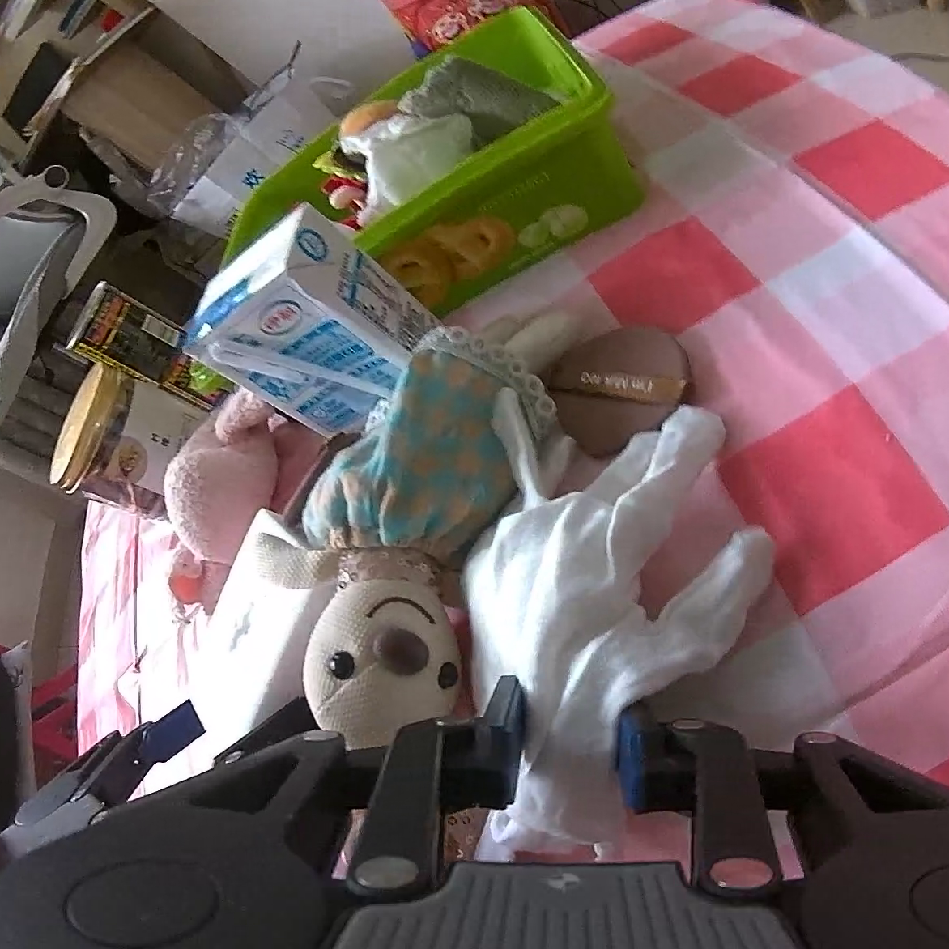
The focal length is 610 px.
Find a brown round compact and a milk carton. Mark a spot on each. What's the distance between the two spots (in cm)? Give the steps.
Brown round compact: at (619, 385), depth ≈ 20.3 cm
Milk carton: at (304, 318), depth ≈ 18.8 cm
Offset across the image ≈ 11.3 cm
Depth offset = 20.3 - 18.8 = 1.5 cm
Distance = √(offset across the image² + depth offset²) = √(11.3² + 1.5²) = 11.4 cm
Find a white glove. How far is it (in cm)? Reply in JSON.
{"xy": [551, 581], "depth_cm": 13.7}
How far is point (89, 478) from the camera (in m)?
0.273
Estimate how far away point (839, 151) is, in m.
0.199
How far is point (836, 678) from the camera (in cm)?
15.0
